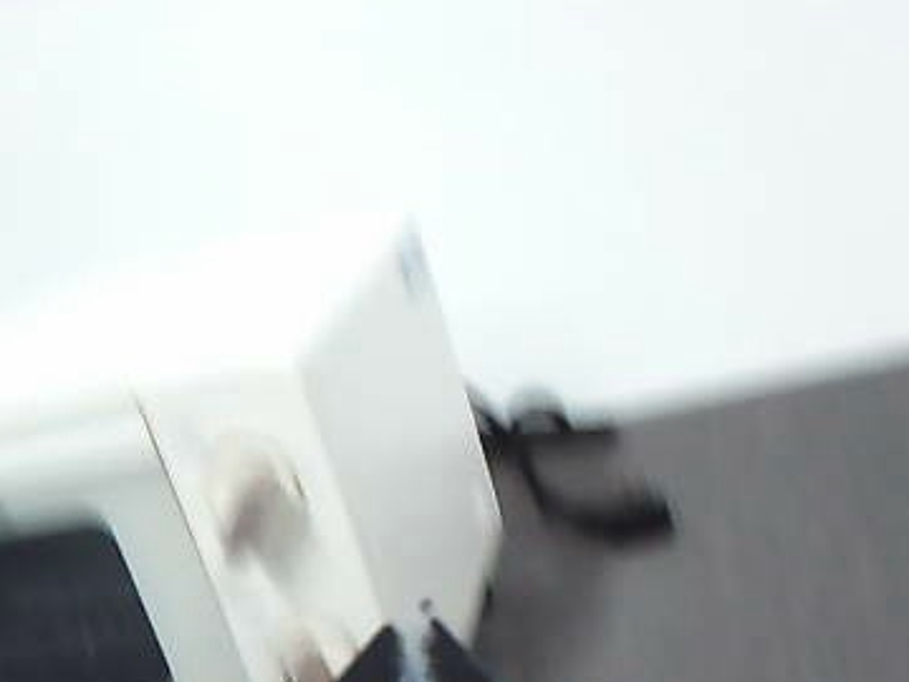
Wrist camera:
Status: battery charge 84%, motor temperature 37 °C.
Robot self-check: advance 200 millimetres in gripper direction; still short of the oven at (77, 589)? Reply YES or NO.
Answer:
YES.
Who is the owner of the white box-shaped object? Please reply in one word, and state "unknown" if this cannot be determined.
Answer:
Unknown
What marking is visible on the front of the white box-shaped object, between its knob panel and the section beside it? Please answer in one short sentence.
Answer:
A thin, dark, straight line runs between the two sections.
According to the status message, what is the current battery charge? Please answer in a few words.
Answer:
The charge is 84%.
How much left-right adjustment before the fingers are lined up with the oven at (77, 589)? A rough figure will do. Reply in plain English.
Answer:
Laterally, the oven at (77, 589) lies away from the gripper tips by 138 millimetres left.
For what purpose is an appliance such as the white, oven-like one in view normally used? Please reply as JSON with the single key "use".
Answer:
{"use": "heating or cooking food"}
